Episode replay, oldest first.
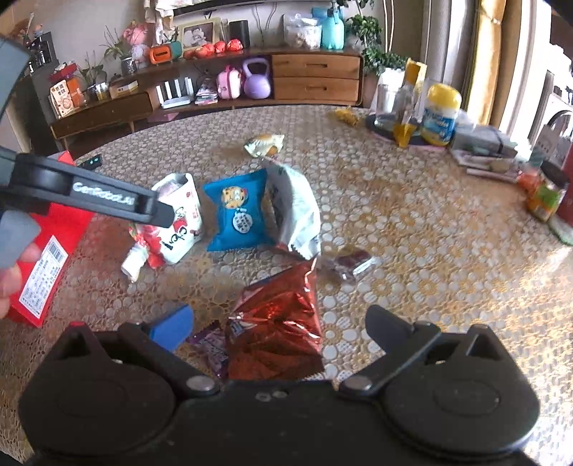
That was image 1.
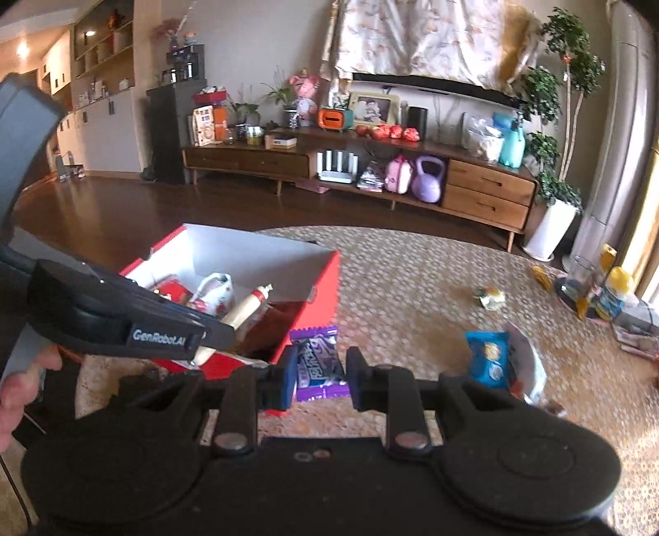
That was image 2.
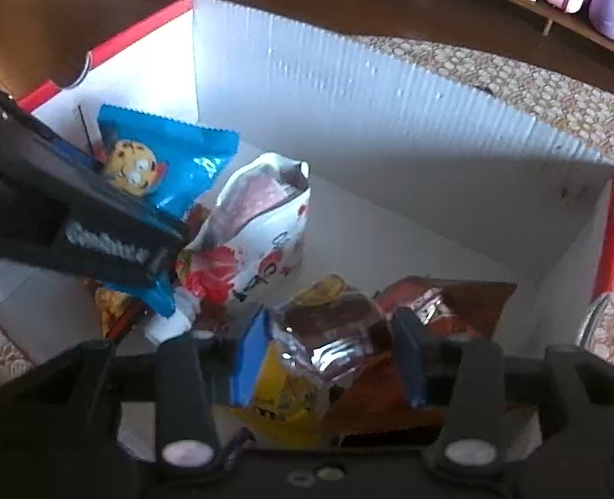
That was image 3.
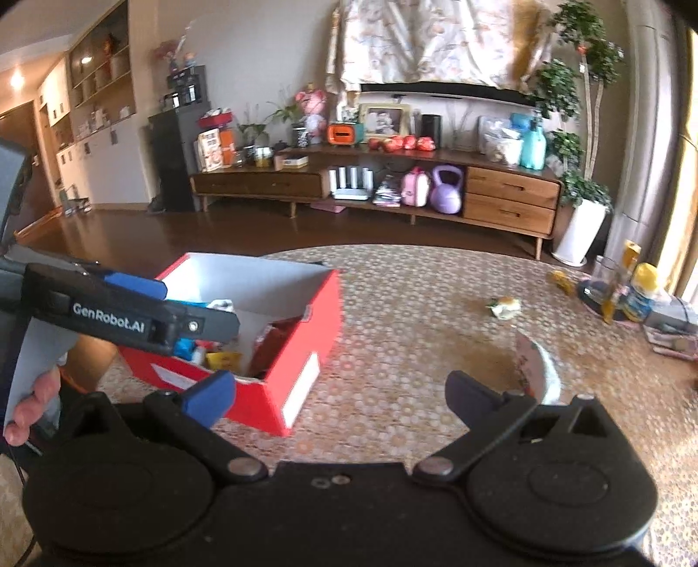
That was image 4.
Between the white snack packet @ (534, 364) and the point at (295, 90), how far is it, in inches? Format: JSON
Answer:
{"value_in": 88.6}
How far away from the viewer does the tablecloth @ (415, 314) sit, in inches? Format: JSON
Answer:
{"value_in": 20.8}
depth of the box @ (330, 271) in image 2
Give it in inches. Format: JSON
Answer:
{"value_in": 15.7}
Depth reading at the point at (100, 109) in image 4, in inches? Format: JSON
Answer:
{"value_in": 98.0}
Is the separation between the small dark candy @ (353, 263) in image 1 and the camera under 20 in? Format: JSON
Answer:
{"value": true}
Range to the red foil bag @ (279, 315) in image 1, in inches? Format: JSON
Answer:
{"value_in": 6.5}
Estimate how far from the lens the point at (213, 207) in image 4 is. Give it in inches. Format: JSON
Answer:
{"value_in": 98.6}
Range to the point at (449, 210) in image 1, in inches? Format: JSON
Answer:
{"value_in": 11.7}
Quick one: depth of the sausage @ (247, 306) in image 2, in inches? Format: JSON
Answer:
{"value_in": 9.0}
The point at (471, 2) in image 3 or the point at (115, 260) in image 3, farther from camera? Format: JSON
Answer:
{"value": "point at (471, 2) in image 3"}
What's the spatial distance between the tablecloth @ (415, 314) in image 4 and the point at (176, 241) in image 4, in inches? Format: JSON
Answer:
{"value_in": 80.2}
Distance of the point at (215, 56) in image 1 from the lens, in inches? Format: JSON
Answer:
{"value_in": 51.3}
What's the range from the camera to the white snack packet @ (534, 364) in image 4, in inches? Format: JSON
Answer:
{"value_in": 14.2}
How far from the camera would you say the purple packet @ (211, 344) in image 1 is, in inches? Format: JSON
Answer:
{"value_in": 7.6}
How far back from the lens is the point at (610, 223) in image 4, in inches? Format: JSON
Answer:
{"value_in": 53.7}
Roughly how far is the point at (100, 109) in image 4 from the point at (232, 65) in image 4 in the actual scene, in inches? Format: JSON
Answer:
{"value_in": 80.5}
